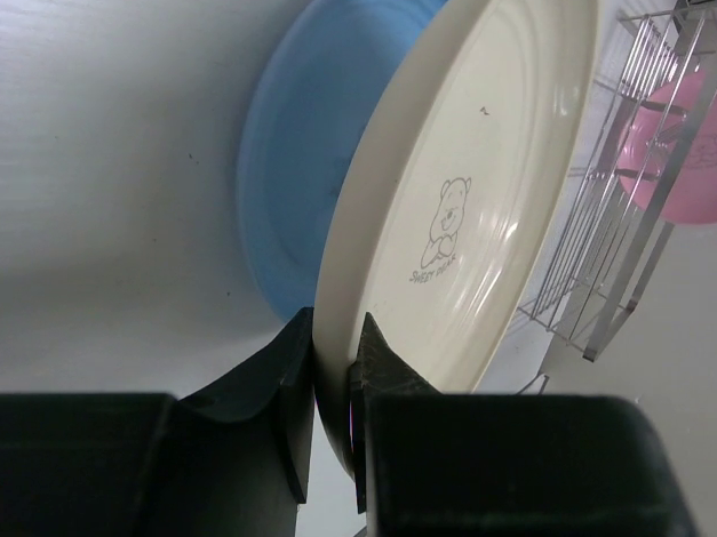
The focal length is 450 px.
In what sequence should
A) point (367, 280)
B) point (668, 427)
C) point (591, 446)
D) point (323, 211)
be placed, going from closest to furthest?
point (591, 446) < point (367, 280) < point (323, 211) < point (668, 427)

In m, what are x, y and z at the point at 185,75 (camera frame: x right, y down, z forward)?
(-0.063, -0.070, 0.162)

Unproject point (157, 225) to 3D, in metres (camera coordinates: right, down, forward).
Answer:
(-0.080, -0.017, 0.178)

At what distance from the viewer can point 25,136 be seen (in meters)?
0.13

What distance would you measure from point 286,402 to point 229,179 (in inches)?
5.42

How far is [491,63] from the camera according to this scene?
0.540 feet

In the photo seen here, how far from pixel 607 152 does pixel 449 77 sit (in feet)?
2.12

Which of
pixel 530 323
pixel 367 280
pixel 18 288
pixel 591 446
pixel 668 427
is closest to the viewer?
pixel 591 446

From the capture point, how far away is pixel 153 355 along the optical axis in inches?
7.93

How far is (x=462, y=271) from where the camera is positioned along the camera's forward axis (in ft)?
0.76

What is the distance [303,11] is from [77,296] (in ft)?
0.48

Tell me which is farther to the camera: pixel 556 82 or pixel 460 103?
pixel 556 82

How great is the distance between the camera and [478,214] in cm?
22.2

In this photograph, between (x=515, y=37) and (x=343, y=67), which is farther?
(x=343, y=67)

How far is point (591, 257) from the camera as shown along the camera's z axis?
2.870 ft

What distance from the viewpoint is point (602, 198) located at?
73.8 centimetres

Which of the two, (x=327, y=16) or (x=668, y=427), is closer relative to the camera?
(x=327, y=16)

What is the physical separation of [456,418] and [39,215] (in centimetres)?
16.1

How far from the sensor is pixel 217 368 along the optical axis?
0.23 metres

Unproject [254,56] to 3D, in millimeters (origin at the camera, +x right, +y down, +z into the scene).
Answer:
(-42, -86, 180)

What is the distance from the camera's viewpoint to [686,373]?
857mm

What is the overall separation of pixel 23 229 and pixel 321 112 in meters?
0.13

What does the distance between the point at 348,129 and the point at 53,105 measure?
13.3 cm
